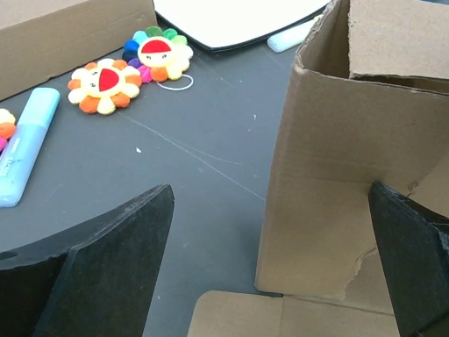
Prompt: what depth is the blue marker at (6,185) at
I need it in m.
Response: The depth is 0.254 metres.

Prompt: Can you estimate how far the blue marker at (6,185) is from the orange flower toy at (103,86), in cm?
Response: I'd say 11.7 centimetres.

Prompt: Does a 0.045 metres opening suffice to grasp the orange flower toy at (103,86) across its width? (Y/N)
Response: N

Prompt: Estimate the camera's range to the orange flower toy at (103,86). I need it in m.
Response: It's 0.321 metres away.

